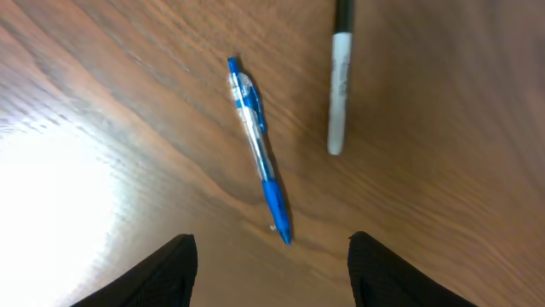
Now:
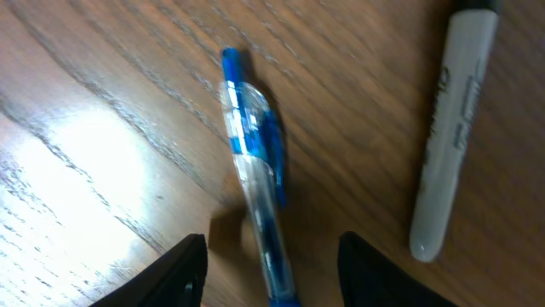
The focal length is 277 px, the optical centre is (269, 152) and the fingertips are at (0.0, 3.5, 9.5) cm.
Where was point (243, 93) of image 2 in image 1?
[240, 78]
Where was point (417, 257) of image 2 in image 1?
[332, 153]
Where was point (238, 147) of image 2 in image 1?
[240, 104]
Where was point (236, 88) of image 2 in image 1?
[236, 75]
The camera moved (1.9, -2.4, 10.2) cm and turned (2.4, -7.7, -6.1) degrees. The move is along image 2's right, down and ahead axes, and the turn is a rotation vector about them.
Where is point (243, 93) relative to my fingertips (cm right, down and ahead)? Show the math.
In image 1: (240, 78)
Lens distortion: small
Without the rotation = (240, 78) rotated by (-2.4, 7.7, 6.1) degrees = (285, 90)
Parallax in x = 285 - 243 = 42 px
Pixels from centre = 285 - 269 = 16 px
Depth = (focal length * move right - pixels from centre * move ahead) / parallax = (277 * 1.9 - 16 * 10.2) / 42 = (526.3 - 163.2) / 42 = 363.1 / 42 = 8.6 cm
Right of the camera = (x - centre x) * depth / focal length = (243 - 269) * 8.6 / 277 = -0.8 cm
Down from the camera = (y - centre y) * depth / focal length = (93 - 152) * 8.6 / 277 = -1.8 cm
Offset = (right, down, depth) - fingertips = (-0.8, -1.8, 8.6) - (0.0, 3.5, 9.5) = (-0.8, -5.3, -0.9) cm
Between the fingers? no
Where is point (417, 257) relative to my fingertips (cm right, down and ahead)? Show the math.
In image 1: (332, 153)
Lens distortion: small
Without the rotation = (332, 153) rotated by (-2.4, 7.7, 6.1) degrees = (372, 174)
Parallax in y = 174 - 257 = -83 px
Pixels from centre = 174 - 152 = 22 px
Depth = (focal length * move down - pixels from centre * move ahead) / parallax = (277 * (-2.4) - 22 * 10.2) / (-83) = (-664.8 - 224.4) / (-83) = -889.2 / (-83) = 10.7 cm
Right of the camera = (x - centre x) * depth / focal length = (417 - 269) * 10.7 / 277 = 5.7 cm
Down from the camera = (y - centre y) * depth / focal length = (257 - 152) * 10.7 / 277 = 4.1 cm
Offset = (right, down, depth) - fingertips = (5.7, 4.1, 10.7) - (0.0, 3.5, 9.5) = (5.7, 0.6, 1.2) cm
Between the fingers? no
